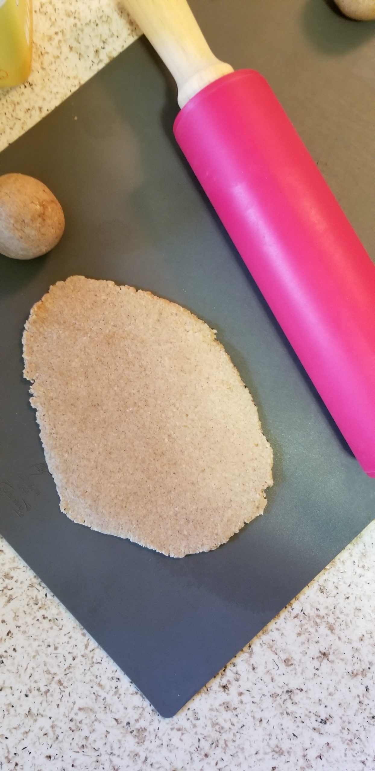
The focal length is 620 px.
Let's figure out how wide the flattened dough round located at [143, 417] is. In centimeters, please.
11.7 centimeters.
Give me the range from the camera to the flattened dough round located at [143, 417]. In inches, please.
13.6 inches.
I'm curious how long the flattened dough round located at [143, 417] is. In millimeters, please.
170 millimeters.
